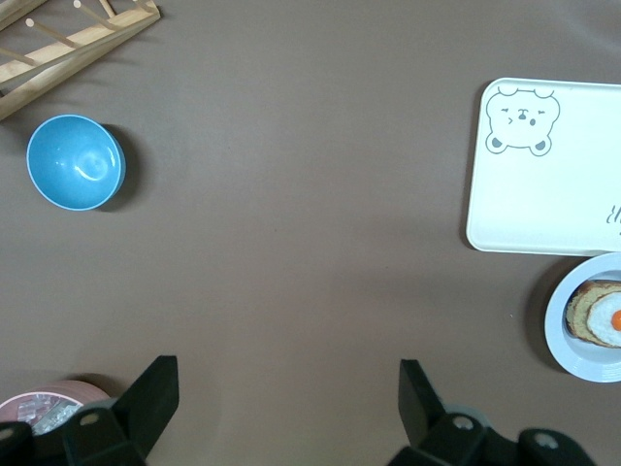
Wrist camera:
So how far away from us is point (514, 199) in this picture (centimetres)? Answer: 59.8 cm
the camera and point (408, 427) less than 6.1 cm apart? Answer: nope
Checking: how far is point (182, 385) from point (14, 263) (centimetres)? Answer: 34.1 cm
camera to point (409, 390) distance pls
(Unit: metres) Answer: 0.133 m
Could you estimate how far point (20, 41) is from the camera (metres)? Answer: 0.562 m
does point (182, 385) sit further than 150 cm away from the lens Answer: nope
